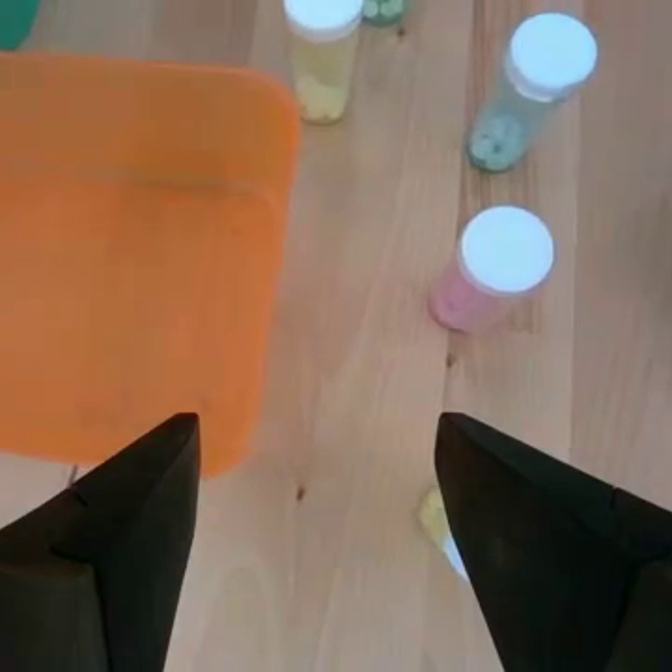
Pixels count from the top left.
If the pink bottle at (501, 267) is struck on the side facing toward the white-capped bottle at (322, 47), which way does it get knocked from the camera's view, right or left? right
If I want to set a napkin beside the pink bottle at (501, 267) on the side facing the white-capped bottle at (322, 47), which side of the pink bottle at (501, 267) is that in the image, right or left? left
